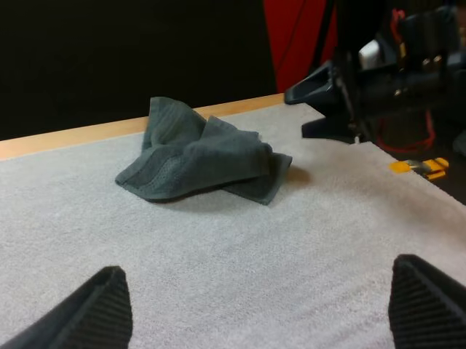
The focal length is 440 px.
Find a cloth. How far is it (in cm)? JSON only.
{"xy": [191, 155], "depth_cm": 66.3}
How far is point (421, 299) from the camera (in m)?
0.086
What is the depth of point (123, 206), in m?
0.624
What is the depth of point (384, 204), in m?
0.712
